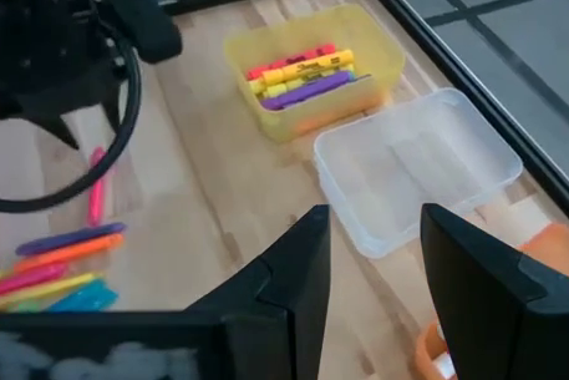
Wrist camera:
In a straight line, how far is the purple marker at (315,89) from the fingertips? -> 39.2 centimetres.
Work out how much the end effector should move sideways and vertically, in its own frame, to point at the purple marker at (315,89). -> Left 4.7 centimetres / down 4.0 centimetres.
